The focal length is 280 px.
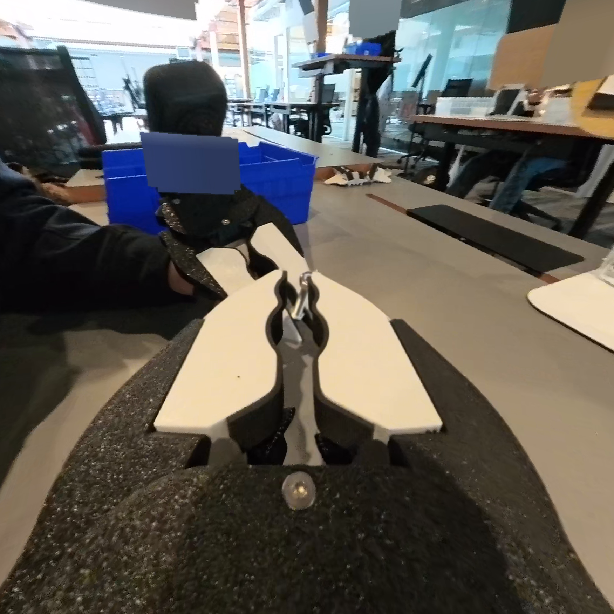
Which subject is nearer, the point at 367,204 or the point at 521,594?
the point at 521,594

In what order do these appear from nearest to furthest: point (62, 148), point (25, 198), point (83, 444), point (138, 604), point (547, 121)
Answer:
point (138, 604) → point (83, 444) → point (25, 198) → point (62, 148) → point (547, 121)

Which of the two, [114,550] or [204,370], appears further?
[204,370]

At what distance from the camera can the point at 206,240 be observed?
0.204 meters

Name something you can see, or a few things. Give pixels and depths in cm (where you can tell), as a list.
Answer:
- bolt (302, 300)
- black mat (490, 236): 44.6 cm

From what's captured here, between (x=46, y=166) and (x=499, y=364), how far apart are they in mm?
1557

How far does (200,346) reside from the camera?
0.083m

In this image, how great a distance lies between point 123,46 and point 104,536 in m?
6.729

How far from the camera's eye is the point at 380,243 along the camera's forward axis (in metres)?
0.422

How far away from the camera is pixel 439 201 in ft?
1.931

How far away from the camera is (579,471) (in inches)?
6.83

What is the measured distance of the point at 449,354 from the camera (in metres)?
0.245

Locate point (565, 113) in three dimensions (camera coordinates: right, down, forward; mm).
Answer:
(1227, -922, 1342)

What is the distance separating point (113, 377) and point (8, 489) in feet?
0.256

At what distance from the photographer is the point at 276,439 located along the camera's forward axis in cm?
18.2

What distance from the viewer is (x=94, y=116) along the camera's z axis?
1153 millimetres

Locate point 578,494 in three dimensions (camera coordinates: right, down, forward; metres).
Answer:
(0.150, 0.103, 0.164)

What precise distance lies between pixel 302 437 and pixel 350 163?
2.443 feet
